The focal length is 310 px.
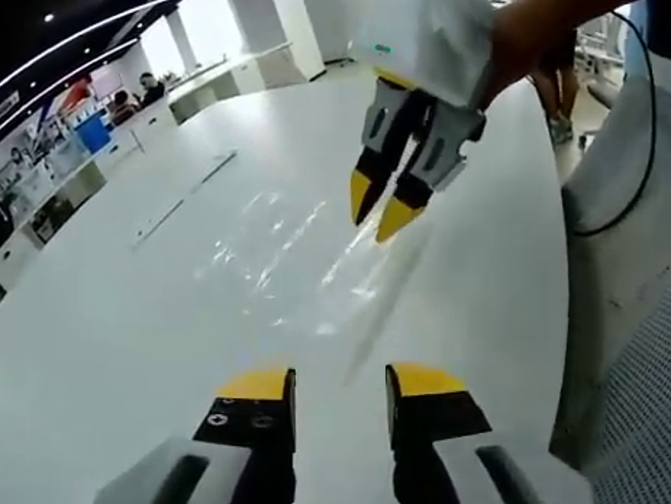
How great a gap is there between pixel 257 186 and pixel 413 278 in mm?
305

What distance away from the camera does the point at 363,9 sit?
11.288ft

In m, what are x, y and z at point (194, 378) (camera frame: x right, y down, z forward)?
(-0.129, 0.120, 0.245)

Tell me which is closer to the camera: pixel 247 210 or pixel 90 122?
pixel 247 210

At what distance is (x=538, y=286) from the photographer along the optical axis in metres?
0.22

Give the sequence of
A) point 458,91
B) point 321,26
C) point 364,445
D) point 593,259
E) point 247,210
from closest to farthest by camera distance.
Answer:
1. point 458,91
2. point 364,445
3. point 593,259
4. point 247,210
5. point 321,26

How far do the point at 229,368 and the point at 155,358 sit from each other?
0.10m

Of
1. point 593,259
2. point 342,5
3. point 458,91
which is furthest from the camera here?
point 342,5

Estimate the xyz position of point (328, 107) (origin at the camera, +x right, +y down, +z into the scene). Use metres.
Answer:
(-0.017, -0.333, 0.654)

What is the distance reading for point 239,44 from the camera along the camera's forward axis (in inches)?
154.75

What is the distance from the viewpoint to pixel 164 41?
4543 millimetres

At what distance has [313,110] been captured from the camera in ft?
2.17

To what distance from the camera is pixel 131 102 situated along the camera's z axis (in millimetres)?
3052

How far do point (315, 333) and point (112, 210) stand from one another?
2.230 ft

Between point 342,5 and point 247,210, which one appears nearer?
point 247,210

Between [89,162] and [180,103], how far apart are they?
1325 millimetres

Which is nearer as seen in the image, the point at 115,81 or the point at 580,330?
the point at 580,330

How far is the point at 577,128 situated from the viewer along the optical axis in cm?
170.6

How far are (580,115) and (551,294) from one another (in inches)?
111.14

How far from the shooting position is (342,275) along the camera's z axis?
0.953 feet

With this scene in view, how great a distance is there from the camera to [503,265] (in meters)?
0.24

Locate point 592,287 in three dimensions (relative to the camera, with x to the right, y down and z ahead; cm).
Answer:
(22.6, 3.8, 19.9)

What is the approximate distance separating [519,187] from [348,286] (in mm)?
228
